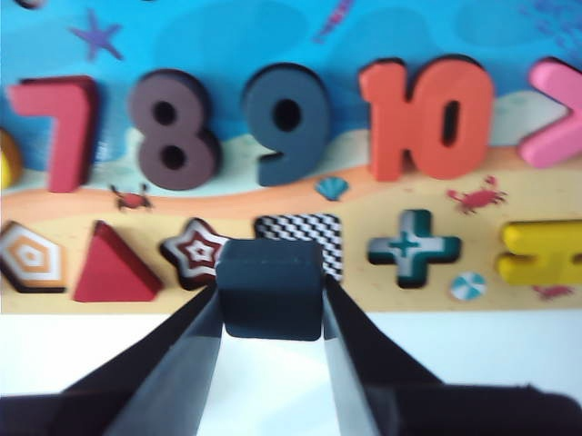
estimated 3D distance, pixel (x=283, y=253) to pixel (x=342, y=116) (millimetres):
55
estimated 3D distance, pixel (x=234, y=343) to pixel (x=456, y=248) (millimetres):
105
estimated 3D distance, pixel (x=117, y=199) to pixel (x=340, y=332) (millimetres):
112
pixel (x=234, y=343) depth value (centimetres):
18.8
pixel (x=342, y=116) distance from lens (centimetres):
14.0
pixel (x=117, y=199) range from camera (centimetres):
16.0
